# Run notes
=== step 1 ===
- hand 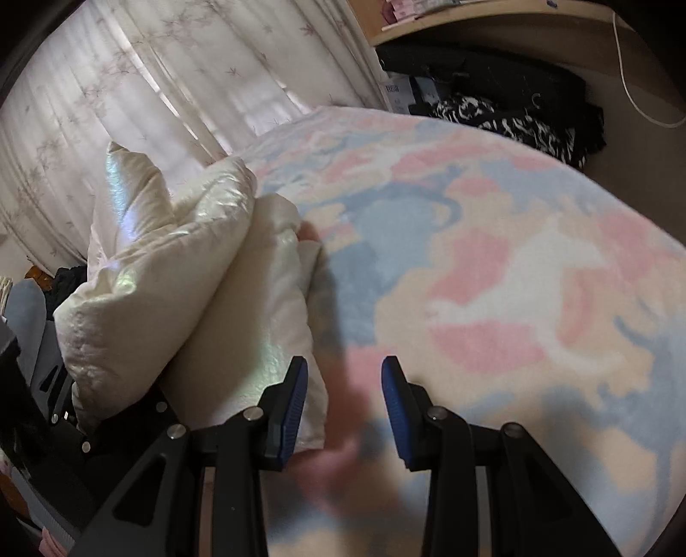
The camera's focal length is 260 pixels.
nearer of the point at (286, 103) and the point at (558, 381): the point at (558, 381)
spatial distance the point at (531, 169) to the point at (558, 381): 22.9 centimetres
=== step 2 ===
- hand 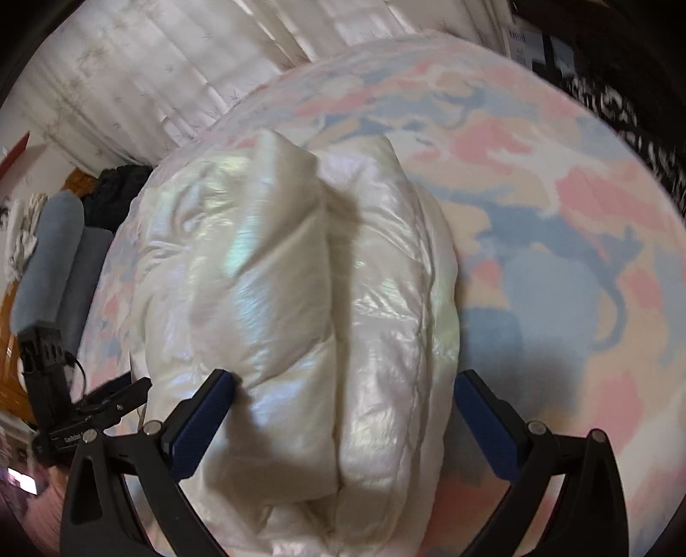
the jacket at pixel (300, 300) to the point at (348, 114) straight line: 38.4 centimetres
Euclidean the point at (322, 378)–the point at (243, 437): 4.7 centimetres
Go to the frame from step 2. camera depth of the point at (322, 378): 11.0 centimetres
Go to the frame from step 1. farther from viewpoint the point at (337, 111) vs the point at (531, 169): the point at (337, 111)
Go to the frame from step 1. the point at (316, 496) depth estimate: 12.1 centimetres
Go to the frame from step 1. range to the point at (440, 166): 27.4 centimetres
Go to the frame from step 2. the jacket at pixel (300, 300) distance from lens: 11.6 centimetres
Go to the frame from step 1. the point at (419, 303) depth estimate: 17.8 centimetres
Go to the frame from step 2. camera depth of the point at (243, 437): 9.9 centimetres
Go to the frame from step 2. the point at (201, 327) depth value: 11.8 centimetres
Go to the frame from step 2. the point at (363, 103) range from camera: 35.7 centimetres
